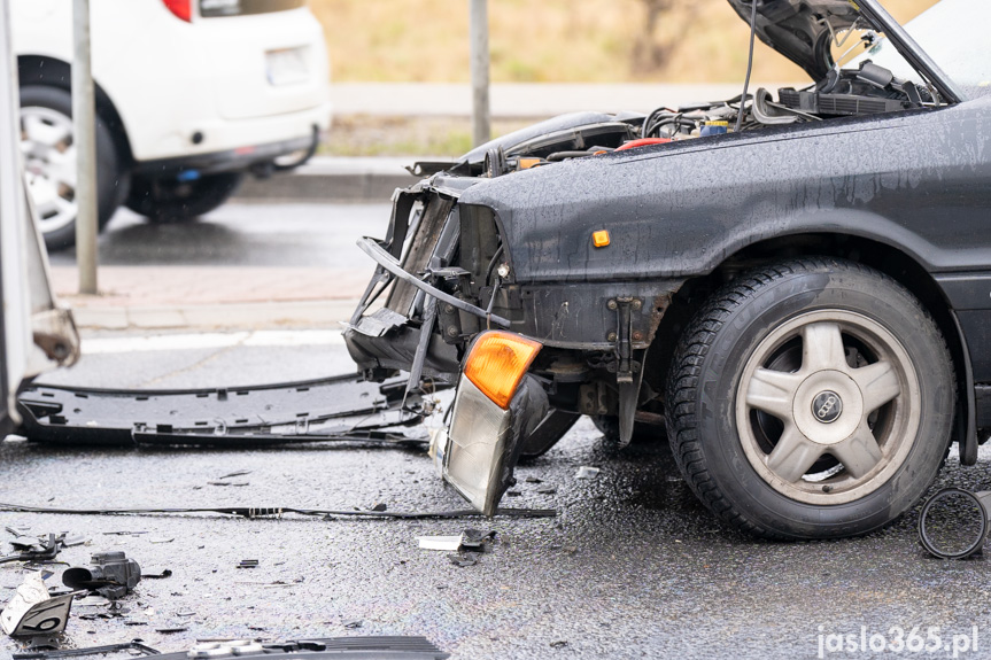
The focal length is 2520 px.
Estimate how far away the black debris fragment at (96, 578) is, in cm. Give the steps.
Opposite edges: (61, 576), (141, 576)
Actual size ≈ 21.6 cm
Size in pixels = 141 - 61 = 80 px
Distance = focal length * actual size / size in pixels = 2520 * 21.6 / 80 = 680.4 cm
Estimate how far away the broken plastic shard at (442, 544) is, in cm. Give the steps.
Opposite edges: (417, 544), (461, 543)
Actual size ≈ 13.3 cm
Size in pixels = sqrt((461 - 417)^2 + (544 - 543)^2) = 44 px
Distance = focal length * actual size / size in pixels = 2520 * 13.3 / 44 = 761.7 cm
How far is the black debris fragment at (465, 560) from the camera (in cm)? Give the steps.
Opposite edges: (449, 561), (478, 556)
Actual size ≈ 8.6 cm
Size in pixels = sqrt((478 - 449)^2 + (561 - 556)^2) = 29 px
Distance = focal length * actual size / size in pixels = 2520 * 8.6 / 29 = 747.3 cm
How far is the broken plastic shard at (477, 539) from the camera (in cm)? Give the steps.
Opposite edges: (461, 537), (495, 540)
Actual size ≈ 10.2 cm
Size in pixels = sqrt((495 - 461)^2 + (540 - 537)^2) = 34 px
Distance = focal length * actual size / size in pixels = 2520 * 10.2 / 34 = 756.0 cm
